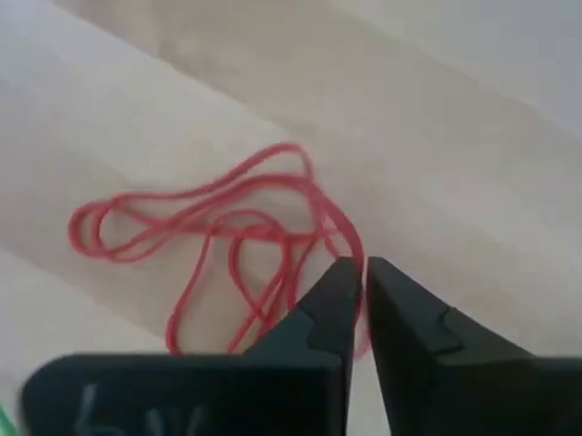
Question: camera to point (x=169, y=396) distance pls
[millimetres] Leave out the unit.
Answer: 36

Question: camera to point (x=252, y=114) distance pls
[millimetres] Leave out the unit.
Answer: 149

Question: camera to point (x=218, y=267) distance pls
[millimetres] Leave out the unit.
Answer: 152

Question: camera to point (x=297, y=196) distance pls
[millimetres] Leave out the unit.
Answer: 147

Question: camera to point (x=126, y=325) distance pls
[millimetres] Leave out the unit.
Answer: 157

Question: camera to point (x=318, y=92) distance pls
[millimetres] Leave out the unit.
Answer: 145

